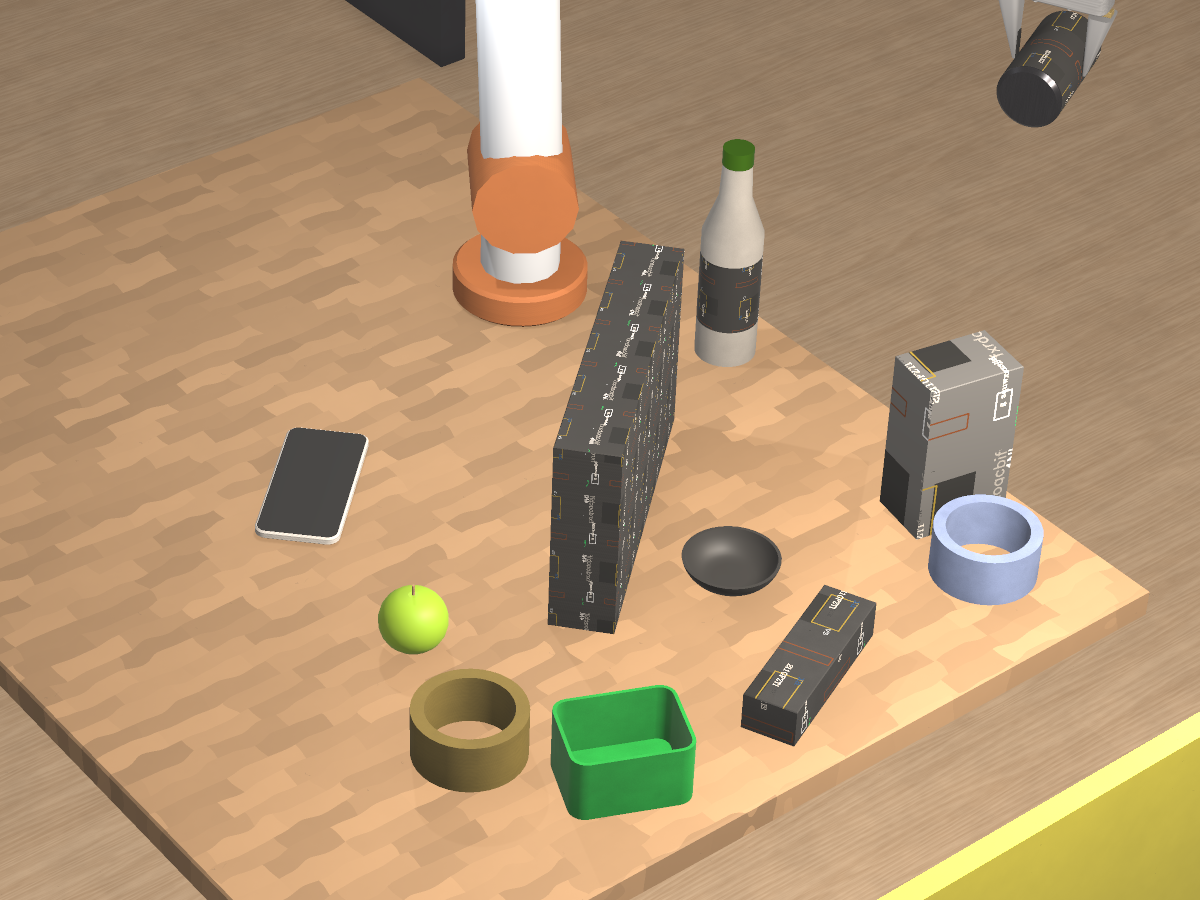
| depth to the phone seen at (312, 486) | 297 centimetres |
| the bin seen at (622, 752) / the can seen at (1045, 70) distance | 82 centimetres |
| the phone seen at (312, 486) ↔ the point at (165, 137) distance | 211 centimetres |
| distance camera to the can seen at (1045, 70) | 307 centimetres |
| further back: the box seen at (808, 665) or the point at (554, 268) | The point at (554, 268) |
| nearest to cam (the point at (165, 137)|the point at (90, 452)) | The point at (90, 452) |
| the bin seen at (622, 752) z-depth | 270 centimetres |
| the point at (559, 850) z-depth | 261 centimetres |
